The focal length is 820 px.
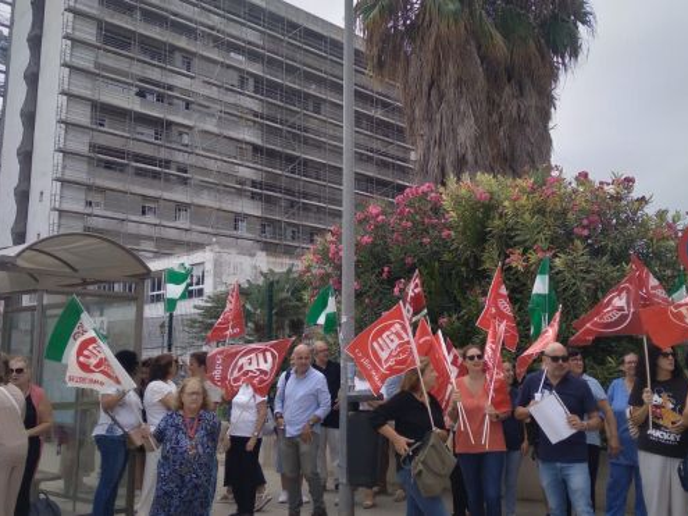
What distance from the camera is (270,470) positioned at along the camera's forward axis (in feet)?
40.1

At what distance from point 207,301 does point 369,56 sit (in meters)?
14.2

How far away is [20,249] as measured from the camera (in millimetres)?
8475

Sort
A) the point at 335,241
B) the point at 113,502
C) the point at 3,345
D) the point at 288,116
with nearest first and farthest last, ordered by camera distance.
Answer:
the point at 113,502 → the point at 3,345 → the point at 335,241 → the point at 288,116

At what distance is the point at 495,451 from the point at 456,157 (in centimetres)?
938

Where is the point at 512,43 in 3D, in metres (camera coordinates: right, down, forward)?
(3.29, -4.19, 15.90)

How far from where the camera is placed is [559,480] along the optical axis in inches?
248

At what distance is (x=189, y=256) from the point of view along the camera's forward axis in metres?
41.0

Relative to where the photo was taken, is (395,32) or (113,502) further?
(395,32)

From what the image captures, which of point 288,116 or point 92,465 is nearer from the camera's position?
point 92,465

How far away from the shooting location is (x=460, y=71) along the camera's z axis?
15400 mm

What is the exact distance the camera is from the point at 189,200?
5209 centimetres

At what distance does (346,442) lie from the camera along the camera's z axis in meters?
7.15

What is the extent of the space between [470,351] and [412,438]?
1196mm

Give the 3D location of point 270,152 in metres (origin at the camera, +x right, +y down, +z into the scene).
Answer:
(-5.09, -7.32, 57.15)

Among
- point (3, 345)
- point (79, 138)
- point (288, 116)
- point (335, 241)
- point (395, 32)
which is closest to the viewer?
point (3, 345)

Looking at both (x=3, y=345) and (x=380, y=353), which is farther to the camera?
(x=3, y=345)

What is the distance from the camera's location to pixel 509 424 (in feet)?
24.6

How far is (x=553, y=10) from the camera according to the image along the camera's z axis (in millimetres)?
16568

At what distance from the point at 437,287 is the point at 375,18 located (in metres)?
7.15

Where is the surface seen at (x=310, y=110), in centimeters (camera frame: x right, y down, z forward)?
(-240, -1066, 5951)

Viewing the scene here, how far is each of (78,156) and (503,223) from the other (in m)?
42.2

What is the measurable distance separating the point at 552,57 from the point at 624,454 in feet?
37.5
